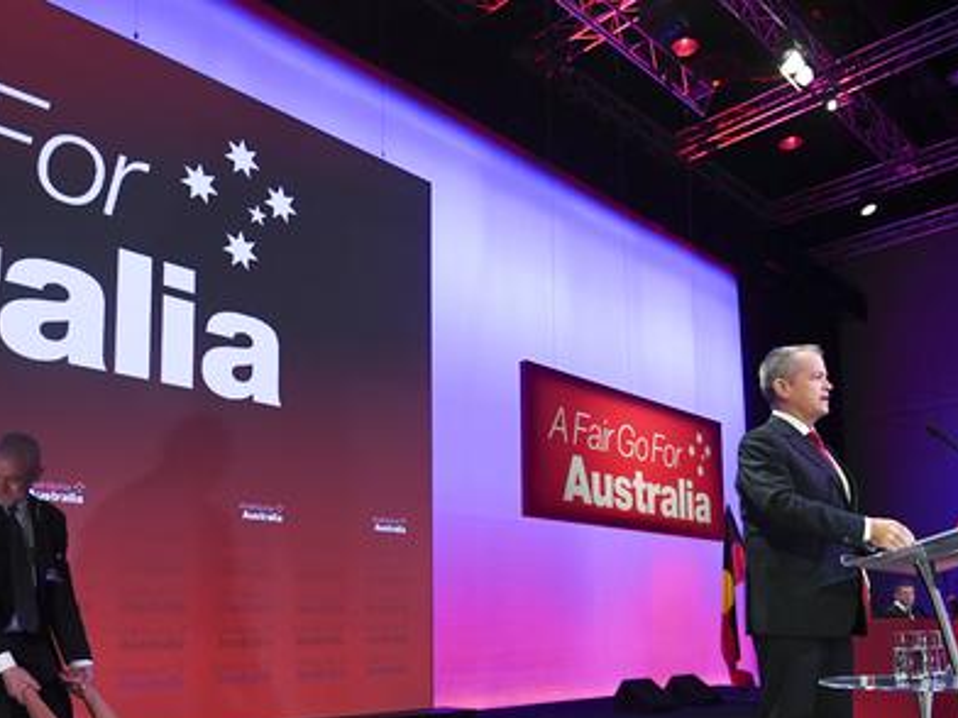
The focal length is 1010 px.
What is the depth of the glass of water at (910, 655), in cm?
200.2
